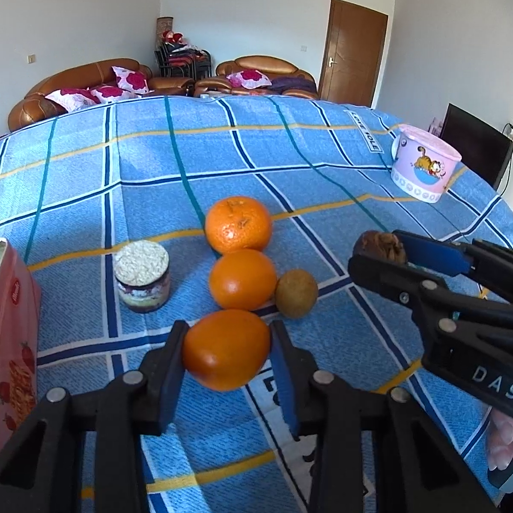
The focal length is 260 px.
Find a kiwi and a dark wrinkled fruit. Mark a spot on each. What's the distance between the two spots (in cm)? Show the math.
Kiwi: at (296, 294), depth ≈ 14.3 cm
Dark wrinkled fruit: at (377, 244), depth ≈ 12.8 cm
Gap in the image plane ≈ 5.2 cm
Depth gap = 14.3 - 12.8 = 1.5 cm
Total distance = sqrt(gap in the image plane^2 + depth gap^2) = sqrt(5.2^2 + 1.5^2) = 5.4 cm
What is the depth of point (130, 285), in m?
0.129
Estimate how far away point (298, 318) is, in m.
0.151
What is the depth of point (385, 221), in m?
0.219
